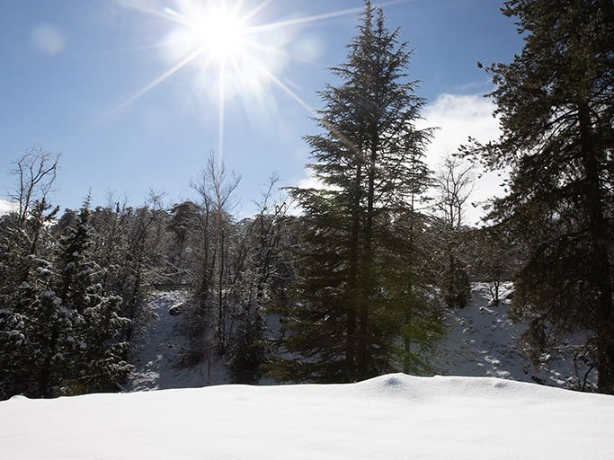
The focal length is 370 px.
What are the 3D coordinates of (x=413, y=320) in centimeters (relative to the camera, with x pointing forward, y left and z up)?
(1287, -386, -327)

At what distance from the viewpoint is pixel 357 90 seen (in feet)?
41.2

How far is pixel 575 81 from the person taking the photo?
300 inches

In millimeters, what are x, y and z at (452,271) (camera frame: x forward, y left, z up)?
(21590, -8978, -2579)

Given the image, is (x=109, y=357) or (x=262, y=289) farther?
(x=262, y=289)

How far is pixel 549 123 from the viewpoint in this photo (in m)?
8.76

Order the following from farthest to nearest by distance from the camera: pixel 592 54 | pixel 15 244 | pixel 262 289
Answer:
pixel 262 289, pixel 15 244, pixel 592 54

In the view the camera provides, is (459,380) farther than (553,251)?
No

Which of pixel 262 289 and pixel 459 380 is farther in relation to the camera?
pixel 262 289

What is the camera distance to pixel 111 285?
26137 millimetres

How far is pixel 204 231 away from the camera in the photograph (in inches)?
980

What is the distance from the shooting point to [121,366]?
57.7 ft

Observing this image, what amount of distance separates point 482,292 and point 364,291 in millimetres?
16528

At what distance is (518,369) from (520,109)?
549 inches

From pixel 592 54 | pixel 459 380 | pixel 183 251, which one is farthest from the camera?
pixel 183 251

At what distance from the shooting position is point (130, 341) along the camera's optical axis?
80.5 feet

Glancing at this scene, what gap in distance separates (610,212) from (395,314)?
6.45 meters

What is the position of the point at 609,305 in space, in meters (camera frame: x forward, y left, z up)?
(7.61, -6.93, -1.72)

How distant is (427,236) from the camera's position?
1430 centimetres

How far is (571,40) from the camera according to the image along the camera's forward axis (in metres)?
8.19

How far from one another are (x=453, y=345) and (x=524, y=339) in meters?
11.3

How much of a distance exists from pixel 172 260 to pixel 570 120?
162ft

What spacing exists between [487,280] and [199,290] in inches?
759
